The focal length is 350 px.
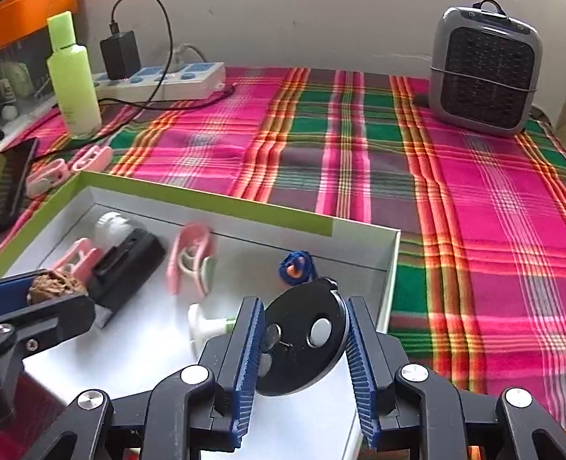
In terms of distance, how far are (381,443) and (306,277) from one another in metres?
0.12

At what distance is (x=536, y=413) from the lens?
2.16 inches

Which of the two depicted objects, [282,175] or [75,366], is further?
[282,175]

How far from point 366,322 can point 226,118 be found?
0.31m

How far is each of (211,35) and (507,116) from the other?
48.3cm

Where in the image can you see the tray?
(387, 271)

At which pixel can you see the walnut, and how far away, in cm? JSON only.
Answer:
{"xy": [56, 285], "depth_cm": 13.2}

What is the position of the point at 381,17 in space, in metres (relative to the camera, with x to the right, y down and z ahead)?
(0.153, -0.336, 0.462)

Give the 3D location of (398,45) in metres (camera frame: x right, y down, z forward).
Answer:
(0.184, -0.300, 0.487)

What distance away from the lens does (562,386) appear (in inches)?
5.29

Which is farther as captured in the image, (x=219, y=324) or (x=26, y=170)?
(x=26, y=170)

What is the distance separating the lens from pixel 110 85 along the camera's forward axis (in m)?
0.42

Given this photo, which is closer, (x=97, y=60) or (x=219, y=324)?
(x=219, y=324)

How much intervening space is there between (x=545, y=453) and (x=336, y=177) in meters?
0.25

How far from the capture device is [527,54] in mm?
249

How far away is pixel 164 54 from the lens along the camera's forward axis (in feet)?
1.84

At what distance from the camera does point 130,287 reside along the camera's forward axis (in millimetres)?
195

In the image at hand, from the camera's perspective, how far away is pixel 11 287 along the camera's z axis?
12.9 centimetres

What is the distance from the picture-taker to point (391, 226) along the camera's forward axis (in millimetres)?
233

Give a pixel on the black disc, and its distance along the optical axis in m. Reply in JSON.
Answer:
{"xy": [308, 339], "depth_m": 0.107}
